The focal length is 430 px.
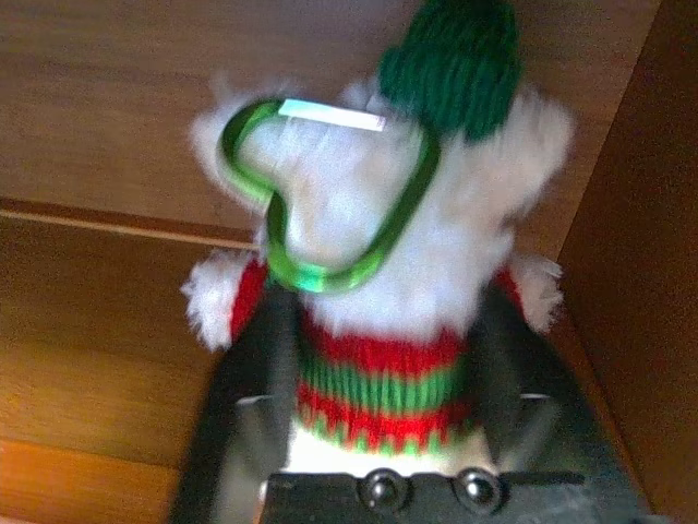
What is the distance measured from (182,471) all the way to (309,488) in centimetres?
1.8

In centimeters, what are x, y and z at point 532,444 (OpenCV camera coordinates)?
(3.2, 3.1, 7.2)

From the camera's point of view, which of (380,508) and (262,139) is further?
(262,139)

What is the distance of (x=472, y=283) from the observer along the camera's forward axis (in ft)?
0.28

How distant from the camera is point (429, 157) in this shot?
7.8cm

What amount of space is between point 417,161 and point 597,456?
0.181ft

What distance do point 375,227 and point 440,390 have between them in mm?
36

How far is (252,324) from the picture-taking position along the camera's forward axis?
0.08 metres

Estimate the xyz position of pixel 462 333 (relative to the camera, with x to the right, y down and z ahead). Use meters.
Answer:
(0.023, 0.014, 0.082)

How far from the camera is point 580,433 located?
0.07 meters

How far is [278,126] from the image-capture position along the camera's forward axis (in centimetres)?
8.4

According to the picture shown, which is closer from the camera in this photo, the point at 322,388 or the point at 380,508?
the point at 380,508

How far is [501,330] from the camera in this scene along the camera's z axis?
78 mm

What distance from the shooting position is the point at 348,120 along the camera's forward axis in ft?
0.26

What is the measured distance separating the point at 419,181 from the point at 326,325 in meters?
0.03

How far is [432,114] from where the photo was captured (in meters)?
0.07
